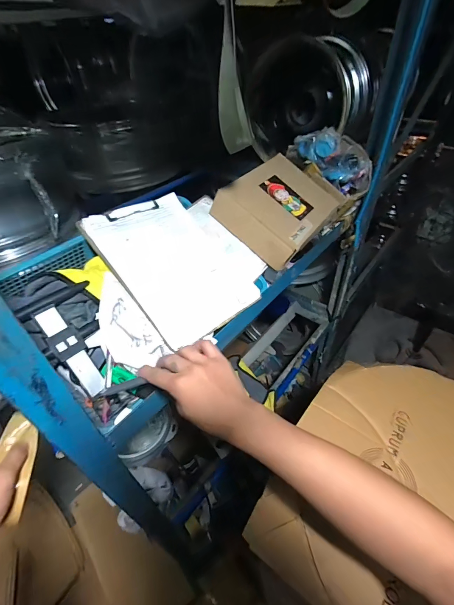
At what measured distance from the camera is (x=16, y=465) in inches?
13.77

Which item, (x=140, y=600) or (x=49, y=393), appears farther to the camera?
(x=140, y=600)

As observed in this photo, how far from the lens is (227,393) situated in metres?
0.369

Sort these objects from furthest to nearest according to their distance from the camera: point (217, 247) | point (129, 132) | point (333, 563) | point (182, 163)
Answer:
point (182, 163) → point (129, 132) → point (217, 247) → point (333, 563)

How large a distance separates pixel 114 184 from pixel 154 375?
1054mm

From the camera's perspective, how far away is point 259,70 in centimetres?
116.3

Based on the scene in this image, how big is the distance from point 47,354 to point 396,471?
1.941 feet

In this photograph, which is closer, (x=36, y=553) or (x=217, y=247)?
(x=217, y=247)

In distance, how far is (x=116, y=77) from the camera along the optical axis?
212.4 cm

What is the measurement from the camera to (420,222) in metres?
1.976

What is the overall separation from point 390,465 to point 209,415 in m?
0.362

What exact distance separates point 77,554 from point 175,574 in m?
0.437

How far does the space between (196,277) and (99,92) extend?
2306mm

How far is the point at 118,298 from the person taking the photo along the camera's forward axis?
48.3cm

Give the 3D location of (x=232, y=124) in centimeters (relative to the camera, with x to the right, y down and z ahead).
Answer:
(0.8, -24.1, 40.3)

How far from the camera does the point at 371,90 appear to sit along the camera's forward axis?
1119 millimetres

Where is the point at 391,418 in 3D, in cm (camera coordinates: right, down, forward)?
(31.3, 22.0, 56.6)

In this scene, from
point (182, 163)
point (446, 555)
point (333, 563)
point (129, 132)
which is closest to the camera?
point (446, 555)

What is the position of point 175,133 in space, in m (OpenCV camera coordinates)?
(-0.204, -0.674, 1.187)

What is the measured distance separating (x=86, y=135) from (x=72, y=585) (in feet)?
5.628

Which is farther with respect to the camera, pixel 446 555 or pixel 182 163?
pixel 182 163

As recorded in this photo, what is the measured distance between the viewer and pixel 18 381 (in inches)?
10.64

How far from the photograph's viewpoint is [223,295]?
57.0cm
